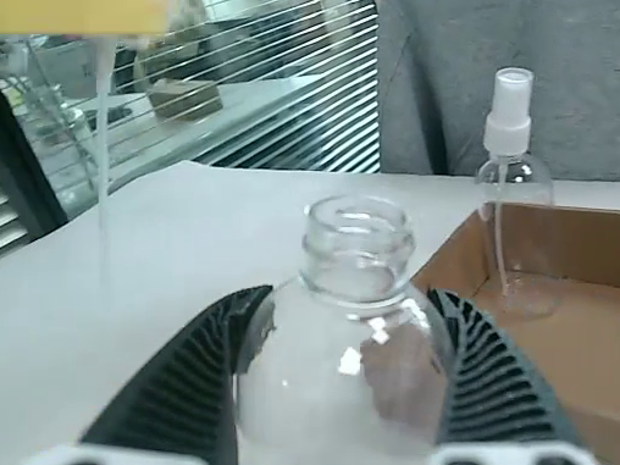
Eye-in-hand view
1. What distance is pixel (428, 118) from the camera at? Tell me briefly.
From where the picture was taken, pixel (428, 118) is about 22.6 inches away.
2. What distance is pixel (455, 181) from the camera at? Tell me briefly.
From where the picture was taken, pixel (455, 181) is about 19.6 inches away.
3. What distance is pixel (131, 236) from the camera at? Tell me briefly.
From where the picture was taken, pixel (131, 236) is about 23.5 inches away.
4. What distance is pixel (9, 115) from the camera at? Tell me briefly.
From where the picture was taken, pixel (9, 115) is about 27.1 inches away.
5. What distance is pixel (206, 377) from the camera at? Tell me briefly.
From where the picture was taken, pixel (206, 377) is about 3.9 inches away.
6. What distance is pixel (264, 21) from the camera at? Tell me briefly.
From where the picture was taken, pixel (264, 21) is about 41.8 inches away.
